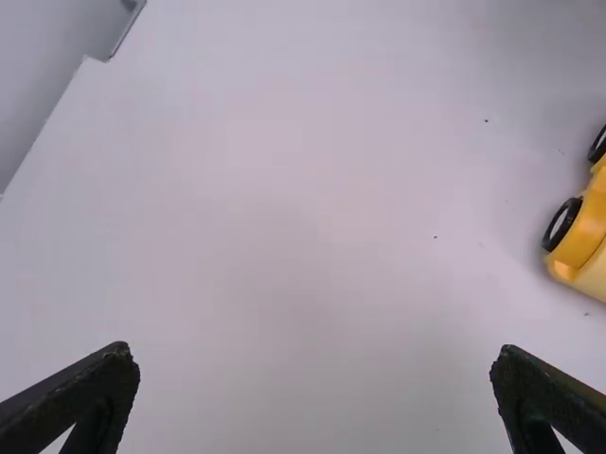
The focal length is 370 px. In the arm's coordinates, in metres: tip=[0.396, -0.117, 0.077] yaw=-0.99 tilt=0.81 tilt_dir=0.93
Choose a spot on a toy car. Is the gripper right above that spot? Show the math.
Toy car: pixel (584, 234)
Spot straight below the gripper: (384, 351)
Offset right in the picture: about 0.090 m
Offset up in the picture: about 0.046 m
Picture right, in the arm's axes = (cos(yaw), sin(yaw)) = (cos(-0.99), sin(-0.99)) = (0.549, -0.836)
Picture up, in the arm's axes = (-sin(yaw), cos(yaw)) = (0.836, 0.549)
Move = offset right * picture right + offset up * picture up = 0.090 * (0.549, -0.836) + 0.046 * (0.836, 0.549) = (0.088, -0.050) m
Target = tip + move = (0.396, -0.117) + (0.088, -0.050) = (0.484, -0.167) m
Distance to move = sqrt(0.088^2 + (-0.050)^2) = 0.101 m
Lined up (within 0.02 m)? 0.101 >= 0.02, so no
